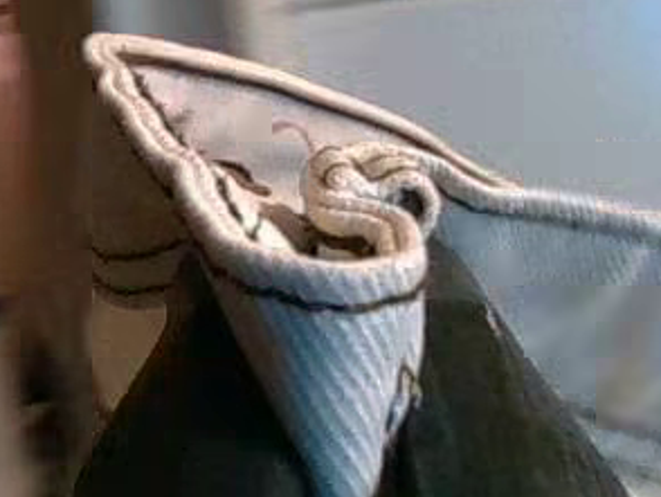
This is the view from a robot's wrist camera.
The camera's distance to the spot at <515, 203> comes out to 95 mm.
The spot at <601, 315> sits 101 mm from the camera.
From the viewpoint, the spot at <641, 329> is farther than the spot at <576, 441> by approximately 38 mm.
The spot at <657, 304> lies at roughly 101 mm from the camera.
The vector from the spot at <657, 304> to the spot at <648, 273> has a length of 4 mm.
